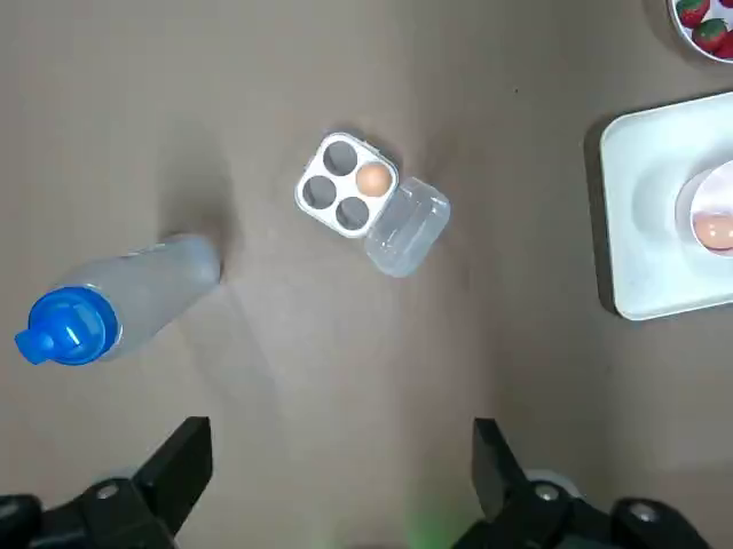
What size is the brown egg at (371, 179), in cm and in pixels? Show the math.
Real size ≈ 4.0 cm
Endpoints: (356, 179), (391, 179)
Size in pixels = 391 − 356 = 35 px
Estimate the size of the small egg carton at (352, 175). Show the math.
Real size ≈ 10.7 cm
Endpoints: (324, 223), (370, 145)
Size in pixels = √((370 − 324)² + (223 − 145)²) = 91 px
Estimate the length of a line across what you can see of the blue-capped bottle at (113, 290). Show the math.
Real size ≈ 8.1 cm
Endpoints: (98, 260), (140, 344)
Size in pixels = √((140 − 98)² + (344 − 260)²) = 94 px
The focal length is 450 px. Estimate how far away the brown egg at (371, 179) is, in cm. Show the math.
Distance from the camera = focal length × real size / size in pixels = 450 × 4.0 / 35 = 51.4 cm
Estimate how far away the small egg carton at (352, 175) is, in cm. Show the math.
Distance from the camera = focal length × real size / size in pixels = 450 × 10.7 / 91 = 52.9 cm
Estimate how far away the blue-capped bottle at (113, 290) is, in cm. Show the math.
Distance from the camera = focal length × real size / size in pixels = 450 × 8.1 / 94 = 38.8 cm
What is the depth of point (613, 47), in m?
0.525
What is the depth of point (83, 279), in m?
0.357
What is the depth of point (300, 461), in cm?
64.6
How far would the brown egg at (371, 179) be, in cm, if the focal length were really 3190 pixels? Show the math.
Distance from the camera = focal length × real size / size in pixels = 3190 × 4.0 / 35 = 364.6 cm
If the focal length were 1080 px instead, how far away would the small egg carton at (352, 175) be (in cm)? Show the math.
Distance from the camera = focal length × real size / size in pixels = 1080 × 10.7 / 91 = 127.0 cm
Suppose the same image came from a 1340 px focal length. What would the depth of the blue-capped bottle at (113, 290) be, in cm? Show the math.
Distance from the camera = focal length × real size / size in pixels = 1340 × 8.1 / 94 = 115.5 cm
